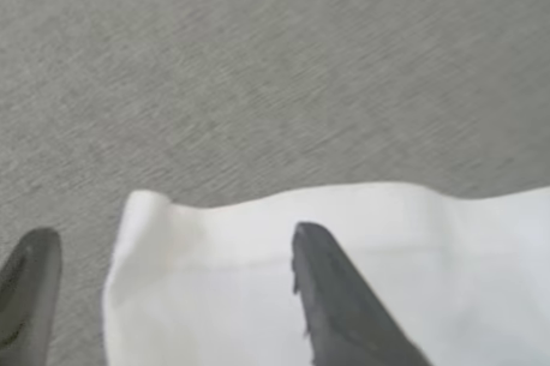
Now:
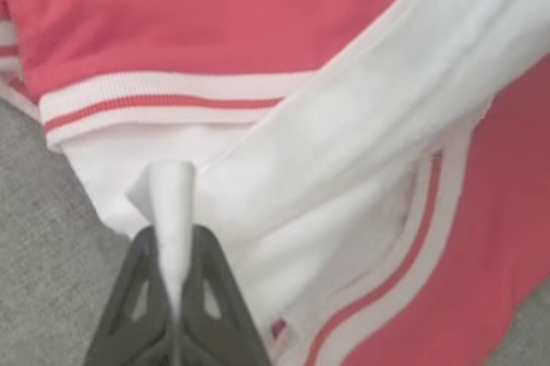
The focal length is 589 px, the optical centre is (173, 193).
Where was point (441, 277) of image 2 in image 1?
out of view
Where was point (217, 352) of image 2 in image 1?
on the gripper
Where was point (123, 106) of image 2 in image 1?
out of view
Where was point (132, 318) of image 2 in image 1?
on the gripper
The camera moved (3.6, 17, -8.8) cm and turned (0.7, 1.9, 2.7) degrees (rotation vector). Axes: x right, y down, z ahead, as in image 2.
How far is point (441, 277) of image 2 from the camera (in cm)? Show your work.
Same point in image 1: out of view, so can't triangulate
Estimated depth ≈ 17.1 cm
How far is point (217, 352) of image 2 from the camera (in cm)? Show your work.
Same point in image 1: it moves with the camera, so can't triangulate
Estimated depth ≈ 7.7 cm
